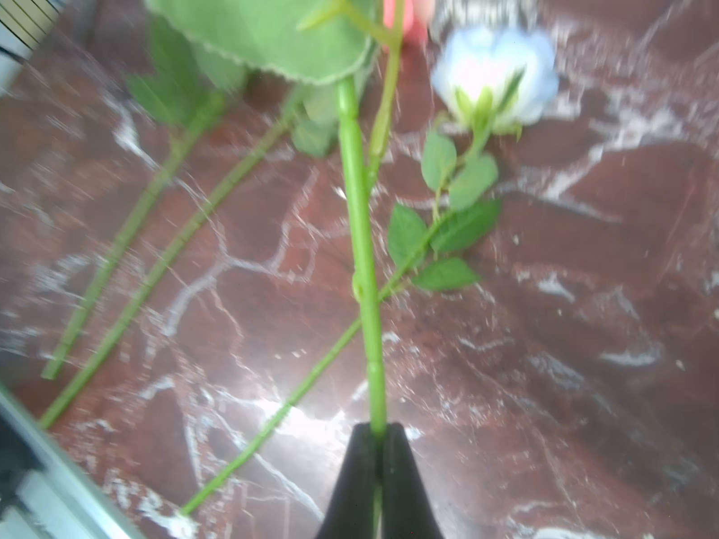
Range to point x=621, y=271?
20.6 centimeters

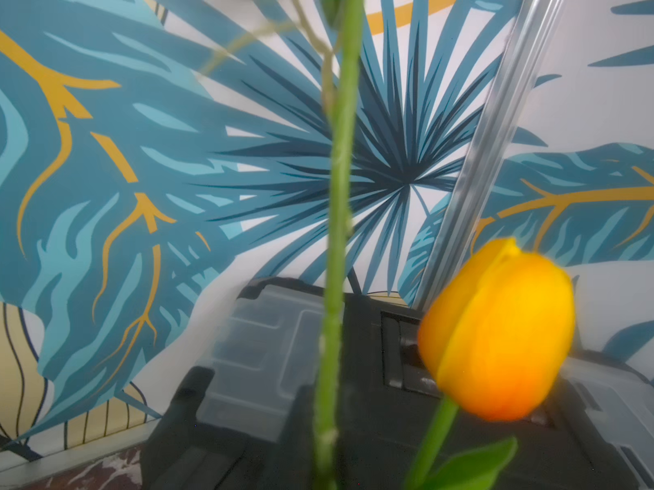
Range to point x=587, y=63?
29.5 centimeters

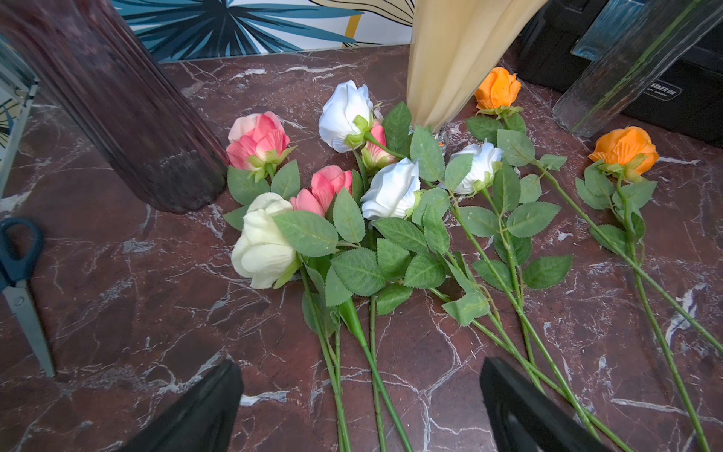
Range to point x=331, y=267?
23.7 centimeters

